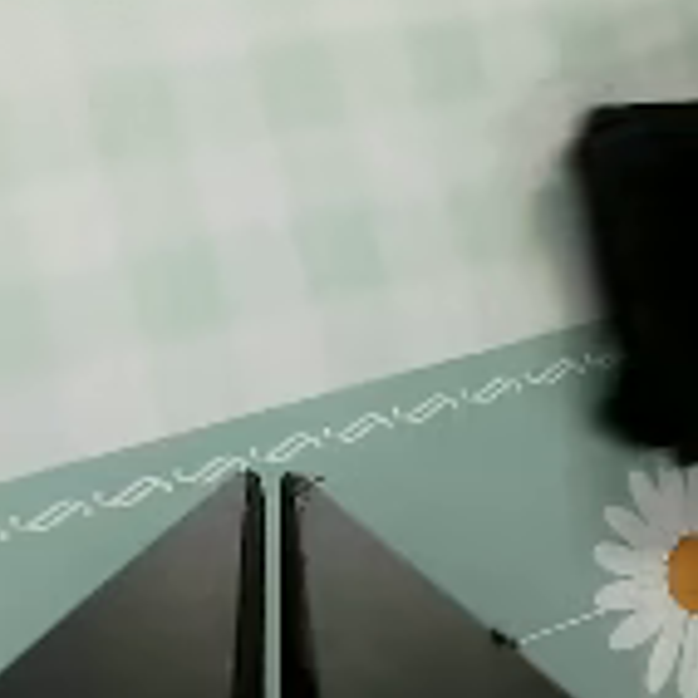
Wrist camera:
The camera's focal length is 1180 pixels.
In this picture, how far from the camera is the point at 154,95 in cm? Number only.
50.1
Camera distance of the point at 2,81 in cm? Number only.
47.7
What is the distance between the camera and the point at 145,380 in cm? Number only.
48.7
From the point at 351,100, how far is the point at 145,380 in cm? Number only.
16.0
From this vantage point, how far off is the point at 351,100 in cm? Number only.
53.6
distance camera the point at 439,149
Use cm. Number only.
55.0
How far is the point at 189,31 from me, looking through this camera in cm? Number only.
51.0
